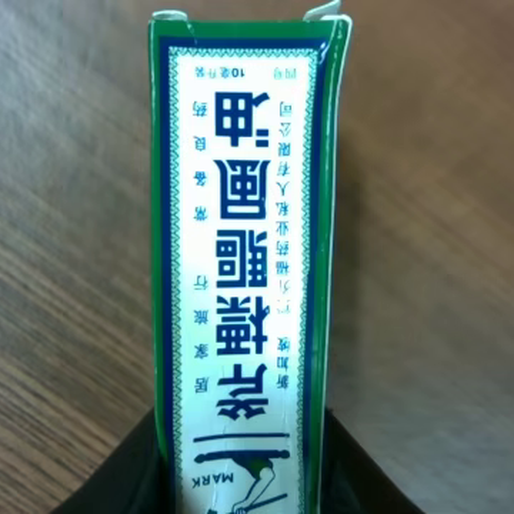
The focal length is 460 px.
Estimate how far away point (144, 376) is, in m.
0.107
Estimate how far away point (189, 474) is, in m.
0.073
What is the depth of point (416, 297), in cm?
11.3
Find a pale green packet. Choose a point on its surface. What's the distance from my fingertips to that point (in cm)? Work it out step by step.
Where the fingertips would meet: pixel (240, 425), depth ≈ 9.5 cm
Pale green packet: pixel (243, 76), depth ≈ 6.8 cm
Forward = object depth − fingertip depth = 6.8 − 9.5 = -2.7 cm
Right of the fingertips ≈ 0.1 cm
Down from the fingertips ≈ -6.1 cm
Straight-line distance = √(forward² + right² + down²) = √((-2.7)² + 0.1² + (-6.1)²) = 6.7 cm
